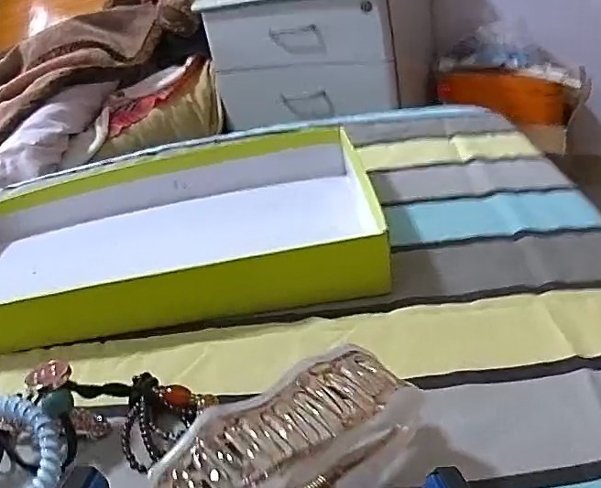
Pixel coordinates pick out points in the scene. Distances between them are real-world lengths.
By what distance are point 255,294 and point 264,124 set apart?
3.204 feet

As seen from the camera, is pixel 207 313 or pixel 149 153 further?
pixel 149 153

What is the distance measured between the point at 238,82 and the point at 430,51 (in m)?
0.490

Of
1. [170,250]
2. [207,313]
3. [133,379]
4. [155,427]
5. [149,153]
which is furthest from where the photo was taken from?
[149,153]

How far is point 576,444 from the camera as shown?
17.6cm

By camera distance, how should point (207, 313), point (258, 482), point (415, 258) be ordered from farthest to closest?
1. point (415, 258)
2. point (207, 313)
3. point (258, 482)

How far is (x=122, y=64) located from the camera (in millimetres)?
1132

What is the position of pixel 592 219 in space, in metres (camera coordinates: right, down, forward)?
(0.172, -0.020, 0.302)

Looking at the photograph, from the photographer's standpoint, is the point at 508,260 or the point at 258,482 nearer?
the point at 258,482

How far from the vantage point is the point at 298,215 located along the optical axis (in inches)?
13.70

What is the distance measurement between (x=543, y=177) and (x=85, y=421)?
12.35 inches

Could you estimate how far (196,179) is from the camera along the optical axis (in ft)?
1.277

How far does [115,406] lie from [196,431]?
9.4cm

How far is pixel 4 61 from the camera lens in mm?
1287

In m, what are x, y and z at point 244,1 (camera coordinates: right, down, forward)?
(-0.103, -0.487, 1.048)

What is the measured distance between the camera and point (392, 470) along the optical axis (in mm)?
182

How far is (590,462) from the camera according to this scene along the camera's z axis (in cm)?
16.8

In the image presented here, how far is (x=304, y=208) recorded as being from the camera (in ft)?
1.163

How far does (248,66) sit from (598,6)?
87.6 centimetres

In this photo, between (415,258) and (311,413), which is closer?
(311,413)

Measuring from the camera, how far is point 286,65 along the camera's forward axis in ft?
3.631

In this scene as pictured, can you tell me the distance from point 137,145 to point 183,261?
0.788 meters

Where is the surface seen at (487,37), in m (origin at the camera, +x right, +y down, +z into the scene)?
(0.466, -0.527, 1.291)
